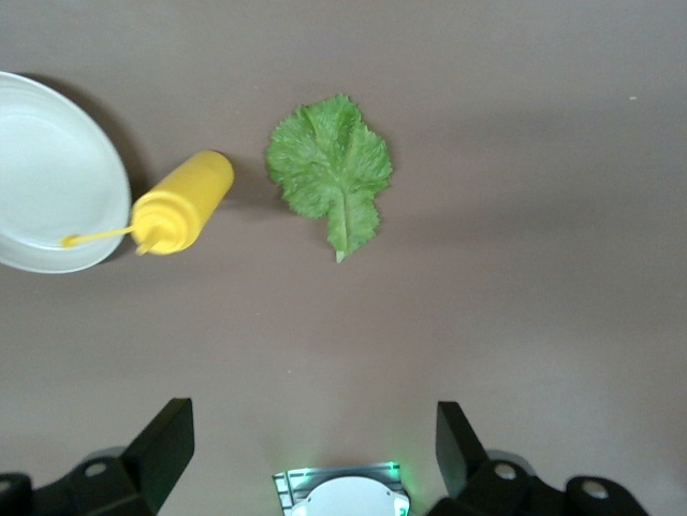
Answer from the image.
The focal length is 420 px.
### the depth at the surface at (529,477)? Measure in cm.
10.3 cm

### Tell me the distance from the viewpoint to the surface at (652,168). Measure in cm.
43.2 cm

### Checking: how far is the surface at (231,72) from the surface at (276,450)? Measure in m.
0.512 m

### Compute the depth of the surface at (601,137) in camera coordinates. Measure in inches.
16.4 in

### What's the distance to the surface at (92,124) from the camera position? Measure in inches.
14.9 in

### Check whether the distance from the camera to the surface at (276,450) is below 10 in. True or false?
false

